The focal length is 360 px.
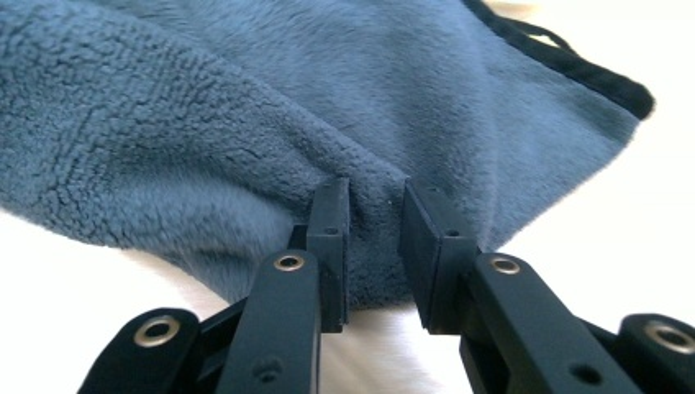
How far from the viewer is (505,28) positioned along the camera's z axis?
0.189 meters

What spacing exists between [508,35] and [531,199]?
0.099 meters

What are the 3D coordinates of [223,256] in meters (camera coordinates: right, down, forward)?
(-0.035, 0.017, 0.102)

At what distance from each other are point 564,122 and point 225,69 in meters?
0.156

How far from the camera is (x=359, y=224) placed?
117 mm

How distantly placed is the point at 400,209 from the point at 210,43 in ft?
0.287

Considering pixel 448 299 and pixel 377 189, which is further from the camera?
pixel 377 189

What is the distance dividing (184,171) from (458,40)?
119mm

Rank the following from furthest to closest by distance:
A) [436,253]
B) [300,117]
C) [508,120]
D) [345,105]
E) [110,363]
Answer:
1. [508,120]
2. [345,105]
3. [300,117]
4. [436,253]
5. [110,363]

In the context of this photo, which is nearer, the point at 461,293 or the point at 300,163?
the point at 461,293

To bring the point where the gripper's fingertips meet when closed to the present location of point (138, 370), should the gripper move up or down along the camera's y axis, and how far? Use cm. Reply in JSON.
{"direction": "down", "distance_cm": 1.8}

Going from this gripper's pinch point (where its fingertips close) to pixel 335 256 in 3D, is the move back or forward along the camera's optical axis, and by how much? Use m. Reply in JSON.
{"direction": "back", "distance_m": 0.035}

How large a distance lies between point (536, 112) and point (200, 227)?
0.517 feet

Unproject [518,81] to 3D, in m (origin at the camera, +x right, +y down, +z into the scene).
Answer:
(0.086, -0.058, 0.178)

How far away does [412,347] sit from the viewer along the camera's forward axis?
4.96 inches

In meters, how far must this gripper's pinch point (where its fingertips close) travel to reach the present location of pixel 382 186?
0.010

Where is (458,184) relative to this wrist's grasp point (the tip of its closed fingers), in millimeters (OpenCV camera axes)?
(29, -11, 10)

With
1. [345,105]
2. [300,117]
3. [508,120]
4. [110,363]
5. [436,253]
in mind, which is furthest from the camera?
[508,120]

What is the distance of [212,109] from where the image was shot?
0.098m

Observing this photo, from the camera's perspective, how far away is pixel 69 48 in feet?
0.298

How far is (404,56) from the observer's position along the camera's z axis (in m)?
0.142

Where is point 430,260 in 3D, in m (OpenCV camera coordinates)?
(0.019, 0.014, 0.080)

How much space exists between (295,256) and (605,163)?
0.159 metres

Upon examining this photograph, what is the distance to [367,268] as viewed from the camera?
0.113 meters

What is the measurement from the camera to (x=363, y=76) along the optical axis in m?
0.141

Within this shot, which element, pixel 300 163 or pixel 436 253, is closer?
pixel 436 253

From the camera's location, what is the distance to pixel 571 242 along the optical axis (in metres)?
0.148
